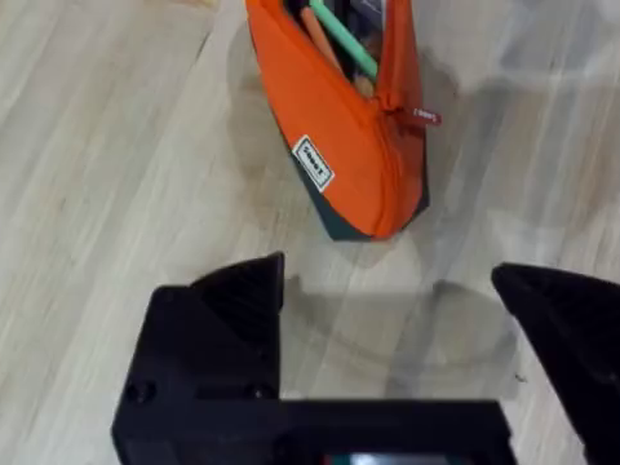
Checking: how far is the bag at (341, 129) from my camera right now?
Approximately 29.3 cm
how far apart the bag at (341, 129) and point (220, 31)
Approximately 17.9 cm
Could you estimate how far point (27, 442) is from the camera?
Approximately 33.2 cm
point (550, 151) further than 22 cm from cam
Yes
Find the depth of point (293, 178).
Approximately 36.8 cm
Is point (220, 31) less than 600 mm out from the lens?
Yes
